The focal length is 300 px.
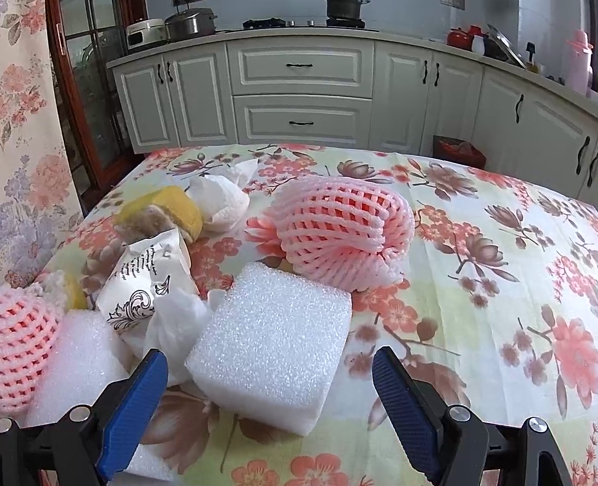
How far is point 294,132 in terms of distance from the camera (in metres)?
1.569

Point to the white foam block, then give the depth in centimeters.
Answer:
(269, 337), 12.8 centimeters

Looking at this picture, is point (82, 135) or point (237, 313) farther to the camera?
point (82, 135)

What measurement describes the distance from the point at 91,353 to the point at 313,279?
0.472 ft

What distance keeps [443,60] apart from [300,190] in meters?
1.505

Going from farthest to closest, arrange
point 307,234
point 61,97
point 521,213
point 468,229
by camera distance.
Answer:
point 61,97
point 521,213
point 468,229
point 307,234

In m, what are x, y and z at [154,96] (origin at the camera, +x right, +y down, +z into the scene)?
(-0.821, -0.899, 1.481)

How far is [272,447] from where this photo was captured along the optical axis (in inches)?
5.13

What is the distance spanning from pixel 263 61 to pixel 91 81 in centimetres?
120.3

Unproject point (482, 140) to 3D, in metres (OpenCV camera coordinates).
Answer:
(0.950, -0.547, 1.281)

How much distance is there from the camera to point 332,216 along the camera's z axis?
180 mm

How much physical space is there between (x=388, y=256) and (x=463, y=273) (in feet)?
0.285

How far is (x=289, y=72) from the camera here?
1.356m

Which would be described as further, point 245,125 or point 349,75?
point 245,125

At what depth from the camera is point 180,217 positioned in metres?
0.206

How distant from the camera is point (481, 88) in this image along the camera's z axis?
1206 mm

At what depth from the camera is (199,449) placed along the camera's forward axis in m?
0.127

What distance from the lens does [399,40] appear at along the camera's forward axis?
1.145 metres
